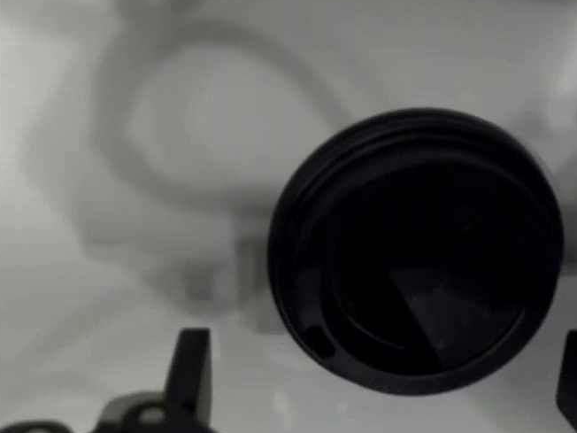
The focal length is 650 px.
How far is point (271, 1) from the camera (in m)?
0.147
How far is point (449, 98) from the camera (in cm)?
15.6
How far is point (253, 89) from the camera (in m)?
0.156
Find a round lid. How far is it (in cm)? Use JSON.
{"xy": [415, 252], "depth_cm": 15.4}
